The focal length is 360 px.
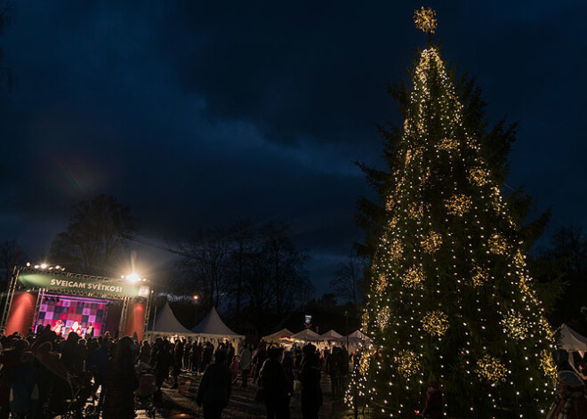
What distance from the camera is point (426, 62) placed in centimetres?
1071

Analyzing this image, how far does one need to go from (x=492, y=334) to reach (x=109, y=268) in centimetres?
3009

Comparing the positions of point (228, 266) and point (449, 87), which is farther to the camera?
point (228, 266)

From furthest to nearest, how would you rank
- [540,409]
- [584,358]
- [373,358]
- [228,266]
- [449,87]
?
1. [228,266]
2. [584,358]
3. [449,87]
4. [373,358]
5. [540,409]

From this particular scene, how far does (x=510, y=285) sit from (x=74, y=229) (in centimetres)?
3192

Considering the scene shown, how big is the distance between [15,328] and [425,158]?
19687mm

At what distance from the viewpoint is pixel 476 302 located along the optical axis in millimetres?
7801

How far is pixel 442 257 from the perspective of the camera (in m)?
8.16

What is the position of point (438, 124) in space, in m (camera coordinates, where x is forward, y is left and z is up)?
(9.66, -3.89, 2.30)

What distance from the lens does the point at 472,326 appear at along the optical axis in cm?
751

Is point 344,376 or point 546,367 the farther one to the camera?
point 344,376

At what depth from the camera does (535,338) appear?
746 cm

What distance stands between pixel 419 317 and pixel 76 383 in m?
7.47

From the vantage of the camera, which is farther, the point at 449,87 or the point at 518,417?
the point at 449,87

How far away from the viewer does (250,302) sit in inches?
1484

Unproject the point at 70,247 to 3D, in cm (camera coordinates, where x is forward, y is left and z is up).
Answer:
(3003, 1866, -320)

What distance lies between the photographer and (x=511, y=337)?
732cm

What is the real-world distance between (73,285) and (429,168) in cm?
1915

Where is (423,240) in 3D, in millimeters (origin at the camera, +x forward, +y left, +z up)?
(8578, -3117, -745)

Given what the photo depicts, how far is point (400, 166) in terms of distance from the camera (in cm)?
1037

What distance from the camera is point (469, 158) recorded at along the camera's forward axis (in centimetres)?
909

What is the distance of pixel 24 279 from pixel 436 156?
19.5 m

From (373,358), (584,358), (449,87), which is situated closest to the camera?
(373,358)
